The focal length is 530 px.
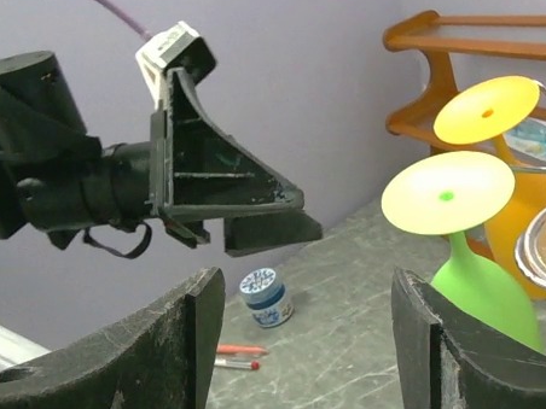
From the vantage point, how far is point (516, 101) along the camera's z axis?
345 mm

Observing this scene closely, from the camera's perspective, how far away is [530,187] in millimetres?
384

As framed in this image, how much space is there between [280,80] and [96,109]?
0.992 ft

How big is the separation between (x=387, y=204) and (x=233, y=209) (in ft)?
0.299

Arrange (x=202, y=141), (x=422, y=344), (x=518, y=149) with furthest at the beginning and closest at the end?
(x=518, y=149)
(x=202, y=141)
(x=422, y=344)

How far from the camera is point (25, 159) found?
365mm

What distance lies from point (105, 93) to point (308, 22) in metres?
0.358

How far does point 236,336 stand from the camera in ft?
2.715

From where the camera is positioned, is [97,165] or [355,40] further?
[355,40]

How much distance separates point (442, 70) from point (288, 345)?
52.8 centimetres

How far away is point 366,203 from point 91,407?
1.001m

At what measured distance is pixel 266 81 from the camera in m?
0.892

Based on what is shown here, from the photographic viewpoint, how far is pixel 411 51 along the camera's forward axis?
1018 mm

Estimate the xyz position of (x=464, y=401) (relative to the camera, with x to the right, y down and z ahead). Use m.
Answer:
(0.025, 0.026, 0.066)

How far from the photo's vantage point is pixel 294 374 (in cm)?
70.1

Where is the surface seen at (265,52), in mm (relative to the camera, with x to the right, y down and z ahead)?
(-11, -252, 879)

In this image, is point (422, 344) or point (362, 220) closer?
point (422, 344)

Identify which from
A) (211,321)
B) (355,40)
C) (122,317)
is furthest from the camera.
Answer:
(355,40)

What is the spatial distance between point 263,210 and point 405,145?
80.2cm

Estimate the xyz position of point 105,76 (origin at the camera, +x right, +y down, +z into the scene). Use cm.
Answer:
(-23.7, -18.3, 78.1)

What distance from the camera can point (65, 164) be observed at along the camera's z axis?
0.377 meters

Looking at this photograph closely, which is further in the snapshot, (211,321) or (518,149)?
(518,149)

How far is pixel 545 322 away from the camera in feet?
1.960
